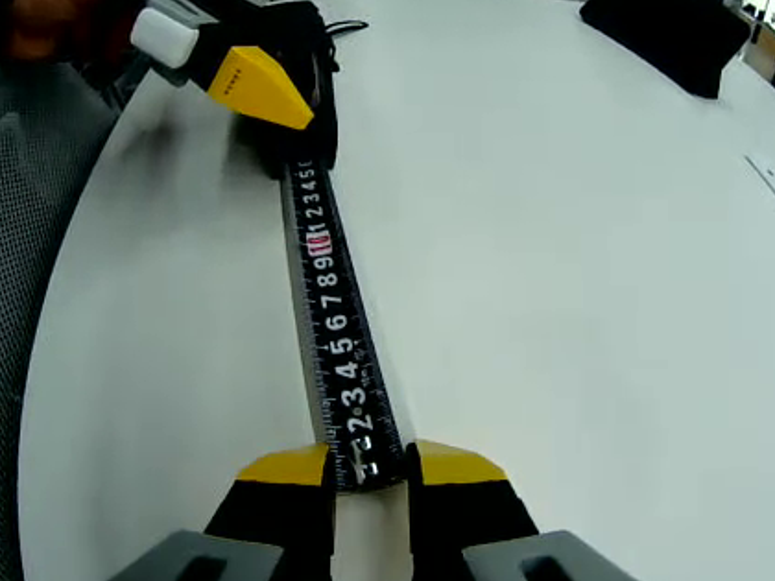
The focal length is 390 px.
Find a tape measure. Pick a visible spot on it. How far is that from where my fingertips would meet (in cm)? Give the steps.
Where the fingertips would meet: at (370, 440), depth ≈ 12.5 cm
Tape measure: at (347, 390), depth ≈ 12.6 cm
Forward = object depth − fingertip depth = 12.6 − 12.5 = 0.1 cm
Right of the fingertips ≈ -0.8 cm
Down from the fingertips ≈ -1.9 cm
Distance = √(forward² + right² + down²) = √(0.1² + (-0.8)² + (-1.9)²) = 2.1 cm
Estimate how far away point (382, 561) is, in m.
0.100
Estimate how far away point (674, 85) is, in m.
0.315
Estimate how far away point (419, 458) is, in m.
0.097
